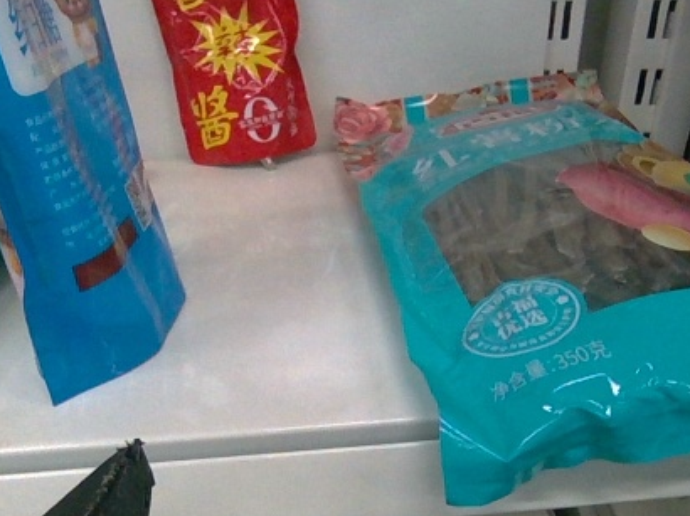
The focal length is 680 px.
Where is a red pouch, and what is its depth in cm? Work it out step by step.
Pixel: (226, 44)
Opposite edges: (167, 48), (297, 14)
Size in pixels = √((297 - 167)² + (48 - 14)²) = 134 px
True size ≈ 9.3 cm
Distance from the camera = focal length × true size / size in pixels = 680 × 9.3 / 134 = 47.2 cm
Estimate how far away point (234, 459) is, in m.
0.234
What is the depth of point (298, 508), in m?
0.241
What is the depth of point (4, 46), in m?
0.198
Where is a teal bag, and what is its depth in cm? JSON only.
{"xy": [618, 289], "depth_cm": 24.0}
